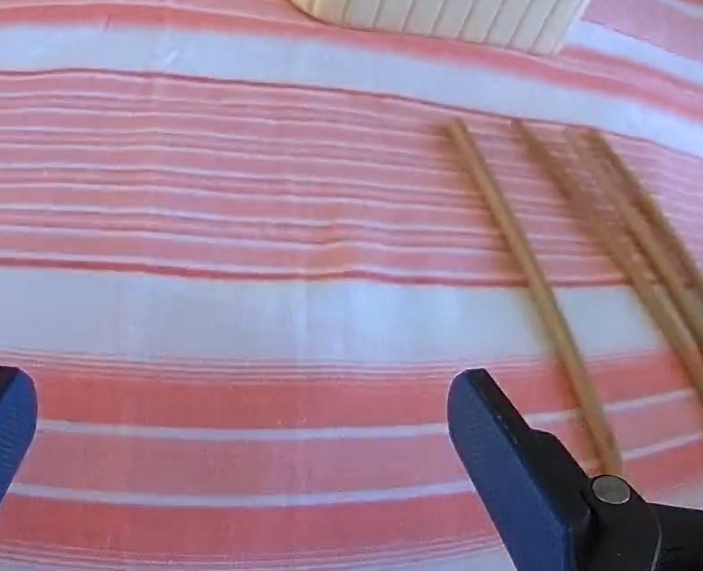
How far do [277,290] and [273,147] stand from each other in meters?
0.054

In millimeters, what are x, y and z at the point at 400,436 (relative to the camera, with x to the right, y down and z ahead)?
(14, 40, 144)

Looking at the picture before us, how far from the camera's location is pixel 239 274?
0.501 feet

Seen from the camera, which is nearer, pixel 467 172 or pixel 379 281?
pixel 379 281

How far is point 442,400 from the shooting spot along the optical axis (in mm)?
153

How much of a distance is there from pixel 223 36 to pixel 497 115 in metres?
0.120

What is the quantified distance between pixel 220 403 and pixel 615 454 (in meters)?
0.124

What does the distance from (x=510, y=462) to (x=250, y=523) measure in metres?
0.065

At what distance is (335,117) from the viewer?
0.634 feet

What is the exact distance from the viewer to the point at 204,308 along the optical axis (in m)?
0.145

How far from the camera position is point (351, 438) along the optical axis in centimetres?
14.0

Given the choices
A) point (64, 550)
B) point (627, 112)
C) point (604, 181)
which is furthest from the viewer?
point (627, 112)

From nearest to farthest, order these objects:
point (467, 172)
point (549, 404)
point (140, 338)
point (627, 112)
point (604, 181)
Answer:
point (140, 338), point (549, 404), point (467, 172), point (604, 181), point (627, 112)

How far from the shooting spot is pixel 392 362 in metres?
0.154

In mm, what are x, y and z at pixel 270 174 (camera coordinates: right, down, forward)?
(-26, -36, 173)

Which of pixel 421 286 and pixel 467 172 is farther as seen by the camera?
pixel 467 172

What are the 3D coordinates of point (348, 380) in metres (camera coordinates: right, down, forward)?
(0.000, 0.026, 0.148)

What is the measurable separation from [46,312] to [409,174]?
127 mm

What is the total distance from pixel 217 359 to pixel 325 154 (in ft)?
0.269

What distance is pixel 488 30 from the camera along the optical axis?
24.2 centimetres

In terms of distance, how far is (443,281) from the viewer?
172 millimetres

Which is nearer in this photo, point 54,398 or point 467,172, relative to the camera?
point 54,398

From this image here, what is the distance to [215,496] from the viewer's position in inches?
4.83
